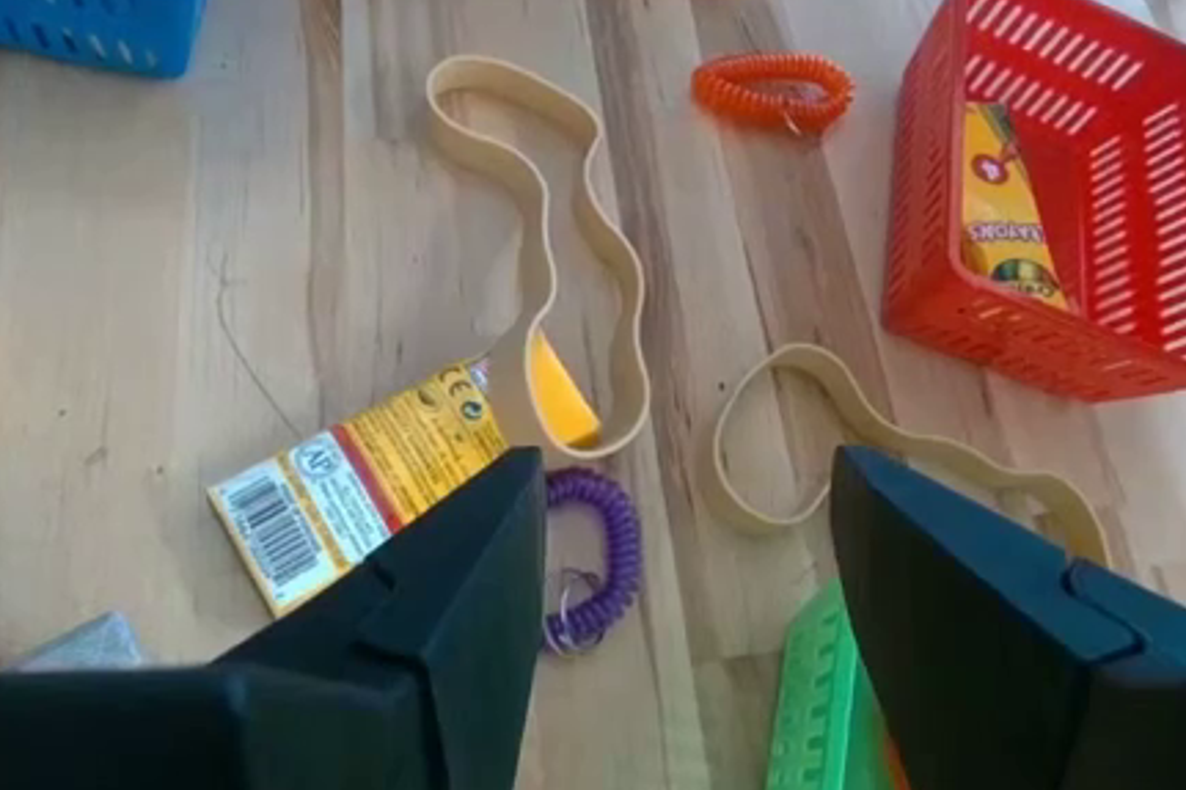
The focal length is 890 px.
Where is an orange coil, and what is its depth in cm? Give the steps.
Location: (769, 92)
Opposite edges: (691, 86), (850, 98)
Span in the image = √((850 - 691)² + (98 - 86)²) = 159 px
Real span ≈ 6.3 cm
Distance from the camera = focal length × real span / span in the image = 890 × 6.3 / 159 = 35.3 cm
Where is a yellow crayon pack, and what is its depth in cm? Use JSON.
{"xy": [372, 477], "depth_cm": 22.4}
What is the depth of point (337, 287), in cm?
25.8
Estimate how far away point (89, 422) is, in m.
0.22
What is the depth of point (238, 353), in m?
0.24
